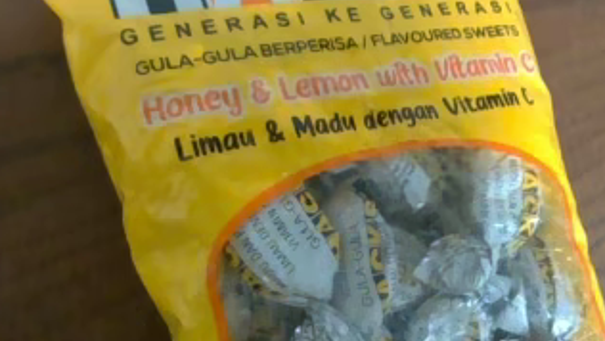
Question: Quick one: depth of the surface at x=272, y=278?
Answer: approx. 111 mm

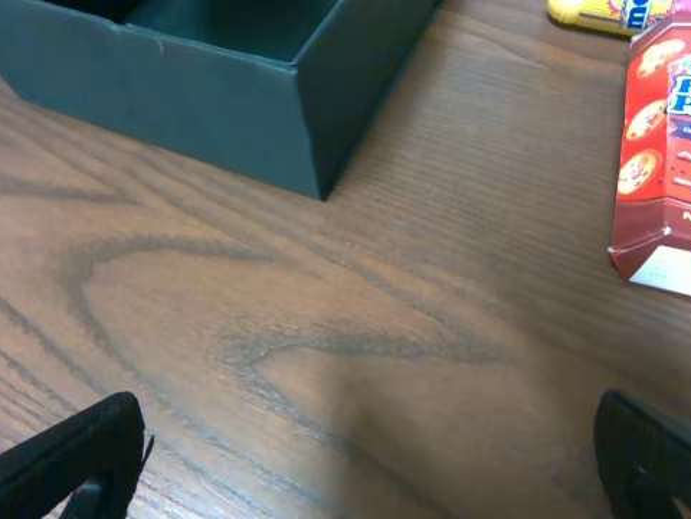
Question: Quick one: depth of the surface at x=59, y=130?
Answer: approx. 272 mm

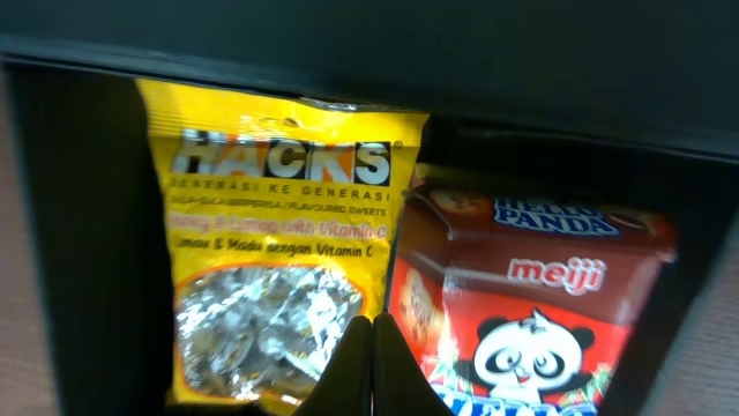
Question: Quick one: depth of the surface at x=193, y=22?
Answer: approx. 90 mm

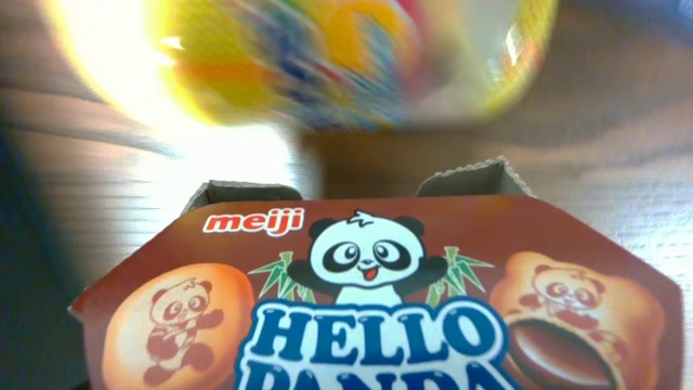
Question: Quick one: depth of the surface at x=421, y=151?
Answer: approx. 134 mm

